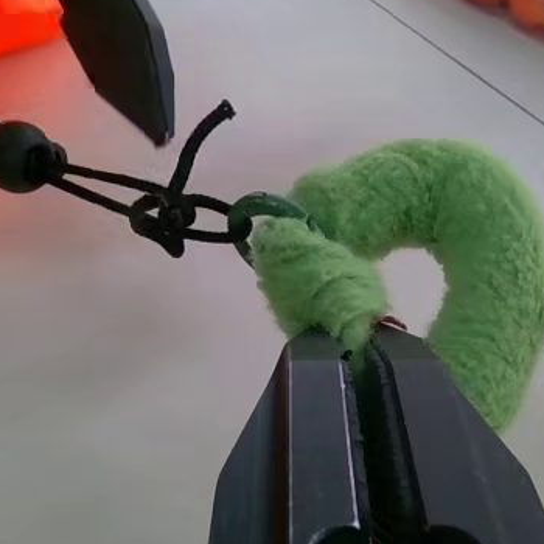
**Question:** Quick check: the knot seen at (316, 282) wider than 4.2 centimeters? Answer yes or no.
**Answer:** No.

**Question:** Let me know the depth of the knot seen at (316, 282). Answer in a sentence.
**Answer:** Looking through the camera, the knot seen at (316, 282) is about 9.8 centimeters away.

